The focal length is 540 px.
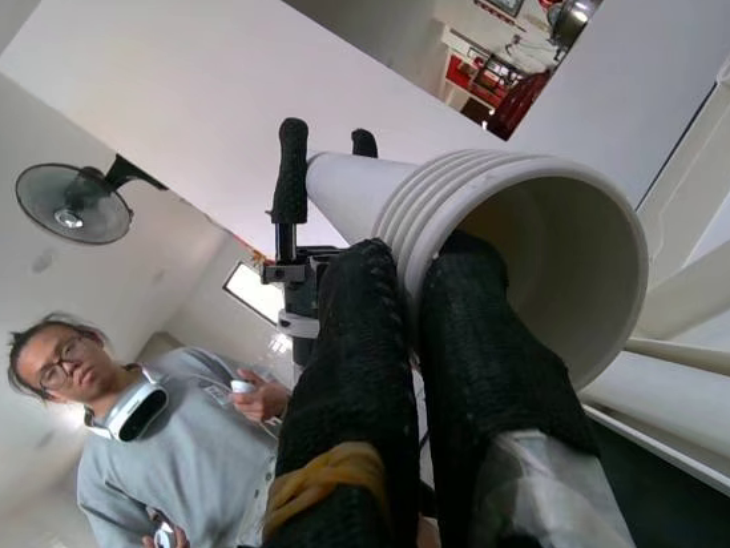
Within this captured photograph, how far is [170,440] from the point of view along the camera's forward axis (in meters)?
1.134

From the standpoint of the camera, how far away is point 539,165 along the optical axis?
8.6cm

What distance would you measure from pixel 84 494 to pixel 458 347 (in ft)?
4.235

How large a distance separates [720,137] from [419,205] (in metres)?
0.429

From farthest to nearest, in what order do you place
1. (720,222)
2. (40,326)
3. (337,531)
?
(40,326), (720,222), (337,531)

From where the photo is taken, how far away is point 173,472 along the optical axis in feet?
3.650

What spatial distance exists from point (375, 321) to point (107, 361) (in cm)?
126.6

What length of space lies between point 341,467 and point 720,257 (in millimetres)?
313

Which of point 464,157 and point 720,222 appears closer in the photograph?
point 464,157

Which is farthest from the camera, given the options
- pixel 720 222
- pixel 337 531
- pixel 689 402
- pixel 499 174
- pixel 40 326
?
pixel 40 326

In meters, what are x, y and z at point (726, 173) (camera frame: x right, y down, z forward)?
(0.267, -0.074, 0.394)

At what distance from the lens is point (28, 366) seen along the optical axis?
111.1 cm

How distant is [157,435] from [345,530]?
1.204 meters

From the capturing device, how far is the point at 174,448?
112.7 centimetres

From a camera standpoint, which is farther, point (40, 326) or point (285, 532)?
point (40, 326)

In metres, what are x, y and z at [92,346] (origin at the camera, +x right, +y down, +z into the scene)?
(-0.590, 0.156, 1.166)

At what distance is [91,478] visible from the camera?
1.133 meters

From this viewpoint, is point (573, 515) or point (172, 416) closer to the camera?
point (573, 515)

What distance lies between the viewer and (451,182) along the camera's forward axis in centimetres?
9.1

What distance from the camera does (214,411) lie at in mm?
1182

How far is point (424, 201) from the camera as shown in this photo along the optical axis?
91mm

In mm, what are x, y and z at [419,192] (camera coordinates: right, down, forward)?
(10, -15, 94)

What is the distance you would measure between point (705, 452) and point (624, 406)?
0.063 metres
